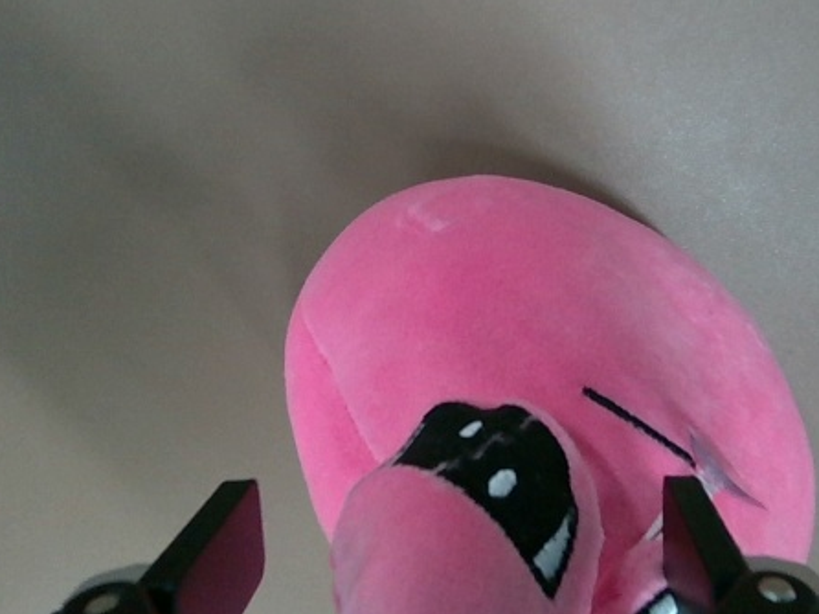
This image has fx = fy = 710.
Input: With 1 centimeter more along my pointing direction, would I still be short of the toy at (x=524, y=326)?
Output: yep
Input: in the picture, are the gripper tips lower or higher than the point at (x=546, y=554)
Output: higher
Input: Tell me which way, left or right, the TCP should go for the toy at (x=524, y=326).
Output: right
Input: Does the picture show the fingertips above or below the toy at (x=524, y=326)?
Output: below
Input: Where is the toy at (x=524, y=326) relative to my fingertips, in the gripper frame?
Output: 0.015 m right / 0.034 m up / 0.023 m forward
